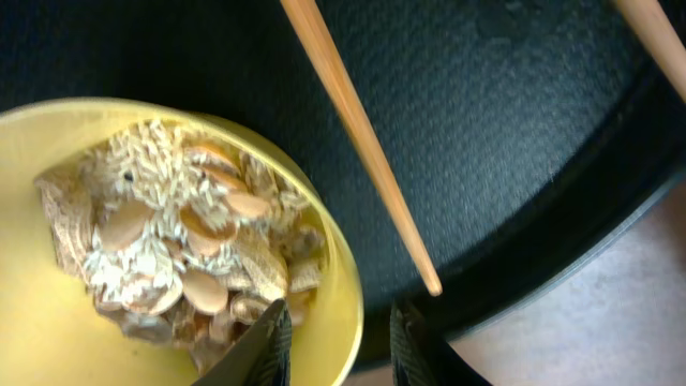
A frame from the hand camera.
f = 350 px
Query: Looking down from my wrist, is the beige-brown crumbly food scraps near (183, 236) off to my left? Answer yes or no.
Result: yes
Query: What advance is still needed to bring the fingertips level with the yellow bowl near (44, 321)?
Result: about 1.8cm
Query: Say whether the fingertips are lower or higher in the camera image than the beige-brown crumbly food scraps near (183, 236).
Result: lower
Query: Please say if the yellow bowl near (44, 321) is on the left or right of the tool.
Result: left
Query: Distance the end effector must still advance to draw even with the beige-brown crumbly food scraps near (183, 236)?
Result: about 2.8cm
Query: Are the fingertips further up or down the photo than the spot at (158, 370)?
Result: up
